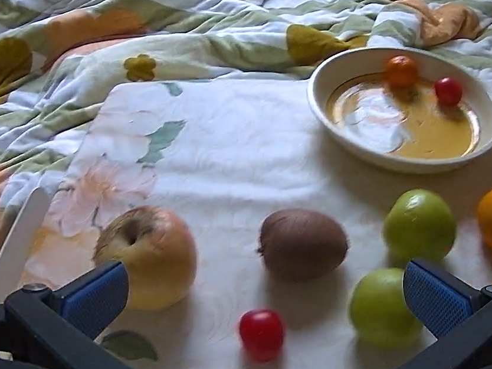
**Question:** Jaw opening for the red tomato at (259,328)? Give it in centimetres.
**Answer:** 2.7 cm

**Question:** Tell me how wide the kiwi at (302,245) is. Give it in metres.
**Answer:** 0.061 m

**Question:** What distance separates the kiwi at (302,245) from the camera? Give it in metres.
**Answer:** 0.285 m

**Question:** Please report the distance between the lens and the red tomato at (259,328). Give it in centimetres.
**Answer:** 25.4 cm

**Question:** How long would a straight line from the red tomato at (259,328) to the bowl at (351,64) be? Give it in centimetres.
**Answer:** 31.6 cm

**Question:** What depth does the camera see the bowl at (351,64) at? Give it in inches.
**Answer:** 18.5 in

